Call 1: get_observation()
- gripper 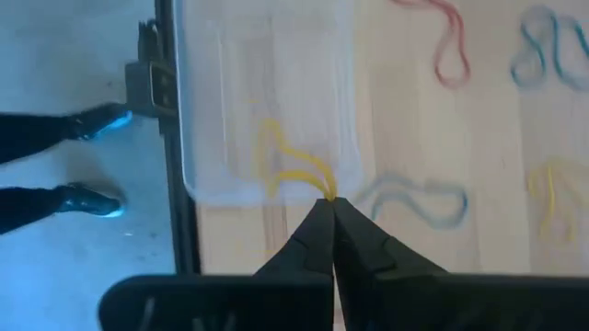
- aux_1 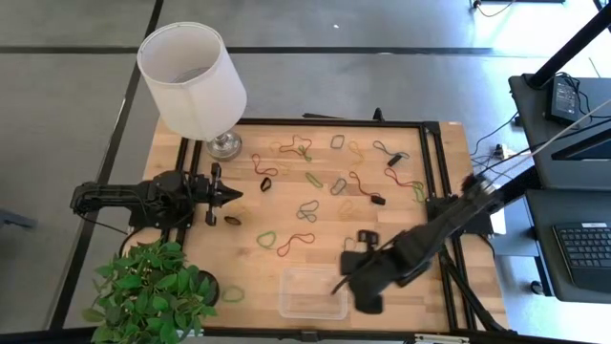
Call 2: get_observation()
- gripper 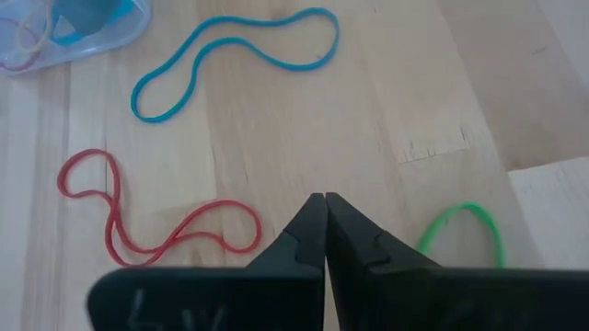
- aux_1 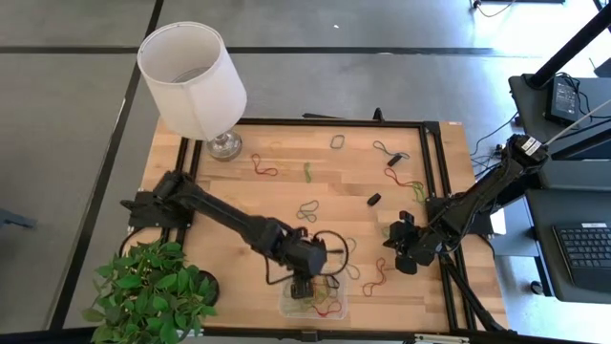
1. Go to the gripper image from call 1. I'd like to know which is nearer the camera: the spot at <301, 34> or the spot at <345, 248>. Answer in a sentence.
Depth-wise, of the spot at <301, 34> and the spot at <345, 248>, the nearer is the spot at <345, 248>.
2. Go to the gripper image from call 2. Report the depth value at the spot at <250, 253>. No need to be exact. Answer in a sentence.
From where the picture was taken, the spot at <250, 253> is about 146 mm away.
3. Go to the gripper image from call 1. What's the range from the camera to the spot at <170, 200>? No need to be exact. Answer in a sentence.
The estimated depth of the spot at <170, 200> from the camera is 313 mm.
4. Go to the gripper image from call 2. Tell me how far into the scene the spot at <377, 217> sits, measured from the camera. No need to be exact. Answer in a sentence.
As far as I can tell, the spot at <377, 217> is 141 mm from the camera.
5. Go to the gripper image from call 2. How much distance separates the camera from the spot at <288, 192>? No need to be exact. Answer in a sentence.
The range from the camera to the spot at <288, 192> is 151 mm.
